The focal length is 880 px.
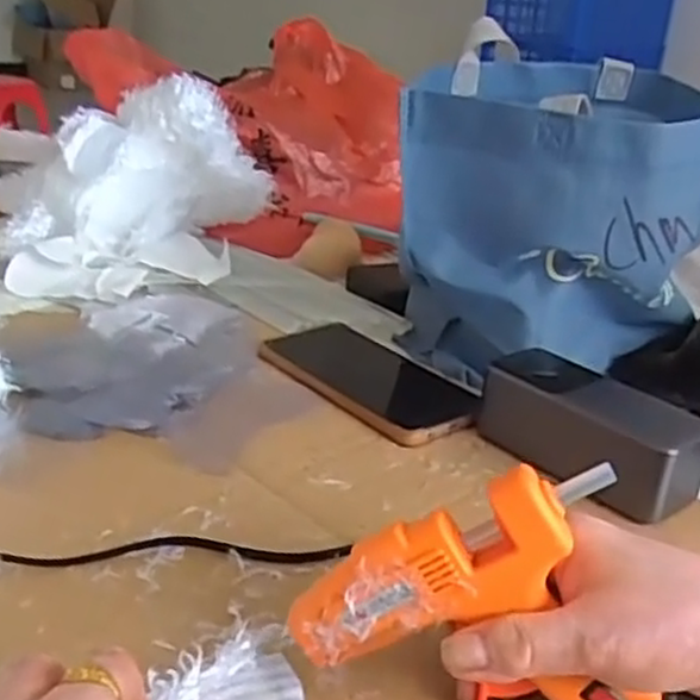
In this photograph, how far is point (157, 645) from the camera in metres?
0.365

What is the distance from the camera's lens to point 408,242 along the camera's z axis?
606mm

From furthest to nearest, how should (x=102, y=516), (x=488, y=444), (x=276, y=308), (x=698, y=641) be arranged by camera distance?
(x=276, y=308) → (x=488, y=444) → (x=102, y=516) → (x=698, y=641)

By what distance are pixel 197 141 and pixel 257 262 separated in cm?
12.3

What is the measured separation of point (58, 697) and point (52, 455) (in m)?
0.256

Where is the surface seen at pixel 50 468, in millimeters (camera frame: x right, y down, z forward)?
(-165, 66, 490)

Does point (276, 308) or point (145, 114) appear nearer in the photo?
point (276, 308)

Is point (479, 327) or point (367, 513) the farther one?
point (479, 327)

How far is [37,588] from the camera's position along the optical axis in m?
0.397

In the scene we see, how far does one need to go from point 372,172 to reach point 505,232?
0.480 m

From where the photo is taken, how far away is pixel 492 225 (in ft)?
1.909

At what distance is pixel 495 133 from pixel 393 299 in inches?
9.02

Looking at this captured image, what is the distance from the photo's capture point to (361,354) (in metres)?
0.657

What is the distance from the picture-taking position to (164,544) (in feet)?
1.400

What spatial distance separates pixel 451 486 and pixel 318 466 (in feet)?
0.254

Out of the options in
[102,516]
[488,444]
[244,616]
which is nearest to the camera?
[244,616]

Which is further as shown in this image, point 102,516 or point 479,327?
point 479,327

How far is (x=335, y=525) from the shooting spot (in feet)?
1.503

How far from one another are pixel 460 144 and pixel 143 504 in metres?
0.293

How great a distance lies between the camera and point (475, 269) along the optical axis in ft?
1.970

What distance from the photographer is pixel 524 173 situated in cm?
55.6

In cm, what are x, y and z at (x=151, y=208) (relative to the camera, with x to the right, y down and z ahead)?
(-17.5, -12.5, 79.5)

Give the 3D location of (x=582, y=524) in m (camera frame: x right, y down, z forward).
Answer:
(0.089, 0.067, 0.332)
